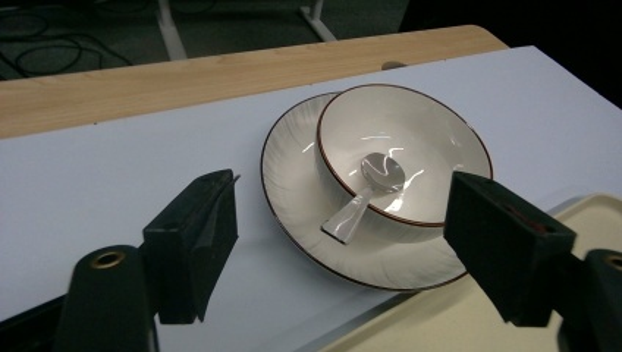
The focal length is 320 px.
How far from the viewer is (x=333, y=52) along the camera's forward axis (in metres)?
0.427

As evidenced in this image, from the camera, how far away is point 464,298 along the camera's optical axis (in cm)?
22.1

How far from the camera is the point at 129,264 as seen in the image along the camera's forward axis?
0.061m

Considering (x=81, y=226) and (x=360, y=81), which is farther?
(x=360, y=81)

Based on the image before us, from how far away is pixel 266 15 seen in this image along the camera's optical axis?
1676mm

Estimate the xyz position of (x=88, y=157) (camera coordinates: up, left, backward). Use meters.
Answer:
(0.014, 0.167, -0.238)

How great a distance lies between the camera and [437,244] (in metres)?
0.235

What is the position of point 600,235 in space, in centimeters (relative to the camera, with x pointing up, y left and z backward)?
(-5.2, -25.5, -27.8)

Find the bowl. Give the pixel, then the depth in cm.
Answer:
[402, 151], 24.5 cm

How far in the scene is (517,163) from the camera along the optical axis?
1.049ft

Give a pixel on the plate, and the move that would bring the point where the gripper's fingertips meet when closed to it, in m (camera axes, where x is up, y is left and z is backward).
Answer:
[292, 191], offset (-0.004, 0.024, -0.130)

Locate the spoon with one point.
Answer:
(370,191)

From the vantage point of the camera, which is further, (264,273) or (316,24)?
(316,24)

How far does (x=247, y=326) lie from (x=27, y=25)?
5.857 feet

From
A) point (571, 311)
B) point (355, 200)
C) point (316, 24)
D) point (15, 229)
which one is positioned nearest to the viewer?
point (571, 311)

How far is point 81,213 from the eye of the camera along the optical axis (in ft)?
0.696

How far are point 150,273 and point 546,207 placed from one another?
0.337 metres

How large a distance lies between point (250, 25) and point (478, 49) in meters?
1.351

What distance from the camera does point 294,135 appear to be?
0.260 meters

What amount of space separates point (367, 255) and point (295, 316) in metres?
0.061
